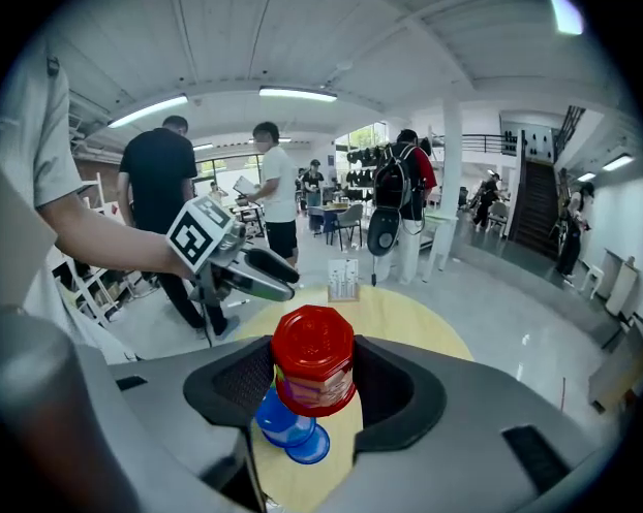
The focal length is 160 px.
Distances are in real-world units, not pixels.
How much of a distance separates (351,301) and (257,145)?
4.948 ft

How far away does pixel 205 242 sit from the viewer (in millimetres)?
159

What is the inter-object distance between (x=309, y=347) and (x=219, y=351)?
4.7cm

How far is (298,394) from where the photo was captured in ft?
0.252

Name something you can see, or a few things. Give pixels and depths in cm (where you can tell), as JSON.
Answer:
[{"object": "blue cup", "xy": [289, 428]}, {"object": "red cup", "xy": [311, 360], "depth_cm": 7.5}]

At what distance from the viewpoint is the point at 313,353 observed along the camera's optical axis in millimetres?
78

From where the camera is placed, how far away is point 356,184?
10.507 feet

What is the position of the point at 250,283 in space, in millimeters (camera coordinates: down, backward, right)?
(36, -196, -94)

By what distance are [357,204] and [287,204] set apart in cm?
138.3

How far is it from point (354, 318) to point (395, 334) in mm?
120

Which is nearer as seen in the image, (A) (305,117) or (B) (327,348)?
(B) (327,348)

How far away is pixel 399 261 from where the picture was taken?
64.16 inches

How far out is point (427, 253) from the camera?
2374 mm

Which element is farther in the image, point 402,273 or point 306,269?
point 306,269

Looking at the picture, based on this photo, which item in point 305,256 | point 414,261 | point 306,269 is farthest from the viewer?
point 305,256

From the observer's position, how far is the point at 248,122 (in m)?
2.854

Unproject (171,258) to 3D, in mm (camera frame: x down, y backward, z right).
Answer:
(2, -177, -223)

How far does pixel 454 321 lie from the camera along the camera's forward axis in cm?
113.1
